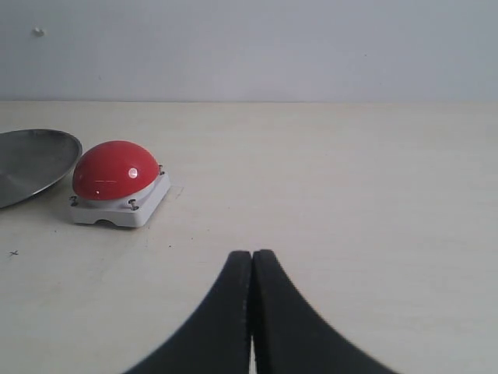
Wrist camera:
Query: Give the distance from the end effector fingertips to the red button seen at (117, 169). I need it in m.
Result: My estimate: 0.312 metres.
